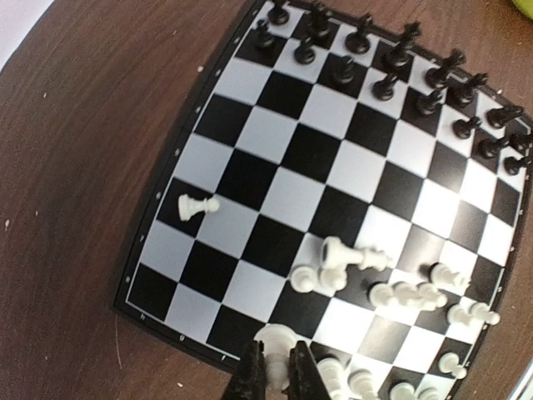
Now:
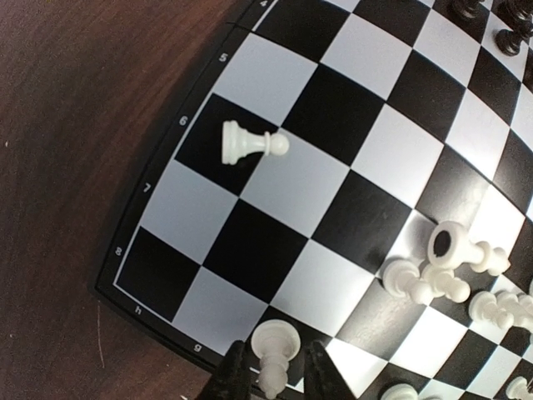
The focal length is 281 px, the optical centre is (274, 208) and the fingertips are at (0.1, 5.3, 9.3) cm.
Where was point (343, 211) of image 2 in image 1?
[259, 239]
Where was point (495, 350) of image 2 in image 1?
[410, 330]
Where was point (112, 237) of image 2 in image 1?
[122, 271]
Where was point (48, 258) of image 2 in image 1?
[77, 292]
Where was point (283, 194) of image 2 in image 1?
[221, 234]
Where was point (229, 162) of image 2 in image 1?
[185, 219]
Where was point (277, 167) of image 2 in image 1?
[216, 218]
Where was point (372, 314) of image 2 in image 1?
[291, 305]
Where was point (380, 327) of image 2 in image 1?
[298, 314]
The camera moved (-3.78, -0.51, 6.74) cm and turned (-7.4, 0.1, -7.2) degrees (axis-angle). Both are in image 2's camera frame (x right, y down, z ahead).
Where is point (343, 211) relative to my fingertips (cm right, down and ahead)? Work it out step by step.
In image 1: (259, 239)
Lens distortion: small
Without the rotation = (259, 239) rotated by (7.4, -0.1, 7.2) degrees = (257, 201)
Shift in x = 257 - 343 = -86 px
Pixels from centre = 257 - 274 = -17 px
Depth = (focal length * move right - pixels from centre * move ahead) / shift = (281 * (-3.78) - (-17) * 6.74) / (-86) = (-1062.18 - (-114.58)) / (-86) = -947.6 / (-86) = 11.0 cm
Right of the camera = (x - centre x) * depth / focal length = (343 - 274) * 11.0 / 281 = 2.7 cm
Down from the camera = (y - centre y) * depth / focal length = (211 - 208) * 11.0 / 281 = 0.1 cm
Offset = (right, down, depth) - fingertips = (2.7, 0.1, 11.0) - (0.1, 5.3, 9.3) = (2.6, -5.2, 1.7) cm
Between the fingers? no
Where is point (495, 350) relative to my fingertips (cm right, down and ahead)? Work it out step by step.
In image 1: (410, 330)
Lens distortion: too large to triangulate
Depth by eye: about 10.7 cm
Right of the camera: about 12.2 cm
Down from the camera: about 7.8 cm
Offset = (right, down, depth) - fingertips = (12.2, 7.8, 10.7) - (0.1, 5.3, 9.3) = (12.1, 2.5, 1.4) cm
Between the fingers? no
